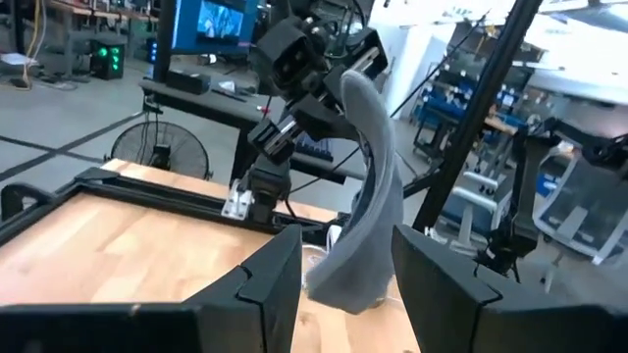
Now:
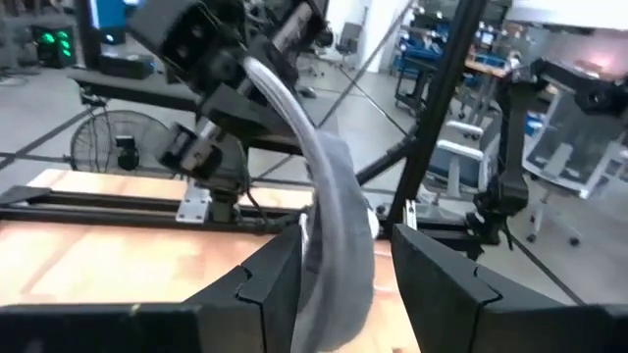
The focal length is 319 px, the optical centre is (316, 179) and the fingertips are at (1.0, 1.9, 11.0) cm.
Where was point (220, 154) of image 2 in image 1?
[291, 148]
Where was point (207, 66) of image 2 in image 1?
[299, 80]
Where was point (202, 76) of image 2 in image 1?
[294, 87]
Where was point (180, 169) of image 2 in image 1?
[263, 152]
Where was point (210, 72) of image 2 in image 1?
[301, 84]
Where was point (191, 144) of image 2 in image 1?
[274, 135]
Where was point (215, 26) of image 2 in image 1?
[311, 54]
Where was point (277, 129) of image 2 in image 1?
[341, 131]
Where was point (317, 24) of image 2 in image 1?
[380, 62]
